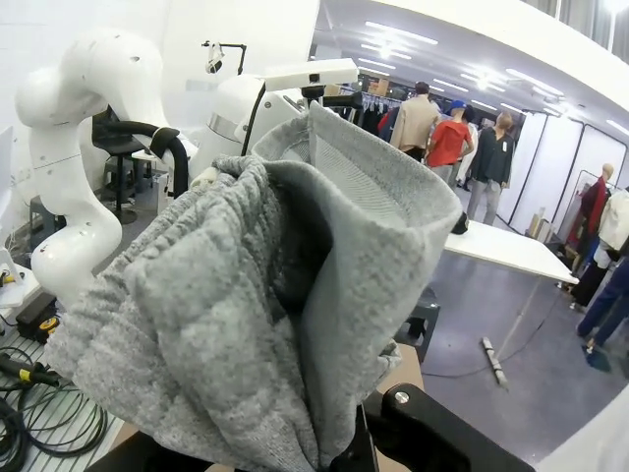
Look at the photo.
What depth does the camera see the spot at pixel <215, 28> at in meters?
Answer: 3.35
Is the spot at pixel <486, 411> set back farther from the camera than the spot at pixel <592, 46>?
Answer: No
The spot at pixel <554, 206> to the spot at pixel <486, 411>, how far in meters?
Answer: 3.91
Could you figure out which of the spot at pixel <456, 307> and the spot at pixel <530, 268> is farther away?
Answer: spot at pixel <456, 307>
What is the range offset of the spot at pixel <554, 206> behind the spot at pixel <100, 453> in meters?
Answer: 3.79
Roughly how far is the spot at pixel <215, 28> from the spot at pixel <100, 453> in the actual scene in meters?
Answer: 4.06
